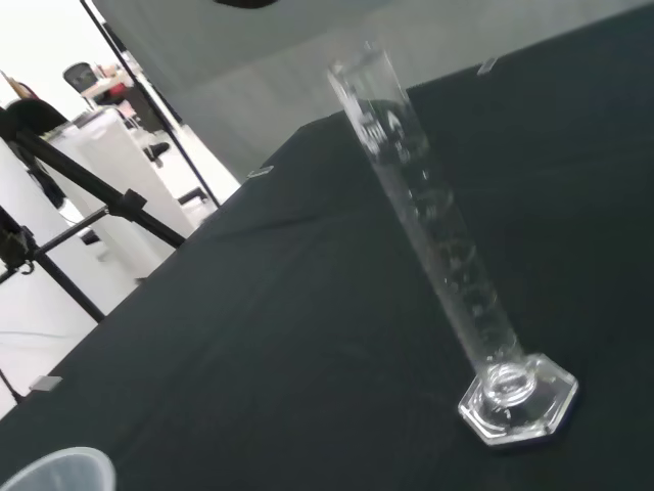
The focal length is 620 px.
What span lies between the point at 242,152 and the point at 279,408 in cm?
192.2

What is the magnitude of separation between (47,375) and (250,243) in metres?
0.26

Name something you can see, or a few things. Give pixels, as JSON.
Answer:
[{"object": "cylinder", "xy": [440, 247]}]

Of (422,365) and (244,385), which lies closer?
(422,365)

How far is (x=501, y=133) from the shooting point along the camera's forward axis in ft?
2.10

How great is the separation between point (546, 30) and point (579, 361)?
3.485ft

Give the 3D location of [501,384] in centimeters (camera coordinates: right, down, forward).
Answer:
(9.3, 7.5, 34.0)

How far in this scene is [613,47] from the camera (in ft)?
2.26

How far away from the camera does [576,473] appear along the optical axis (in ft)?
0.96

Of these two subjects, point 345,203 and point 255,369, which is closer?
point 255,369

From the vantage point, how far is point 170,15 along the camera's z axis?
79.98 inches

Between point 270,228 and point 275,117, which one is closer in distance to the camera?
point 270,228

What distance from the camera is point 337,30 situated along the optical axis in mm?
1636

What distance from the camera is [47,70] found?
6.50 meters

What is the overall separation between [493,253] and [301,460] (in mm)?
207

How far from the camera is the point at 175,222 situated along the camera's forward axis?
284.2cm

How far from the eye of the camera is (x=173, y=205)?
9.281 feet

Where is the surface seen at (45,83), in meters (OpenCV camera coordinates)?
(-2.930, -1.684, 6.497)
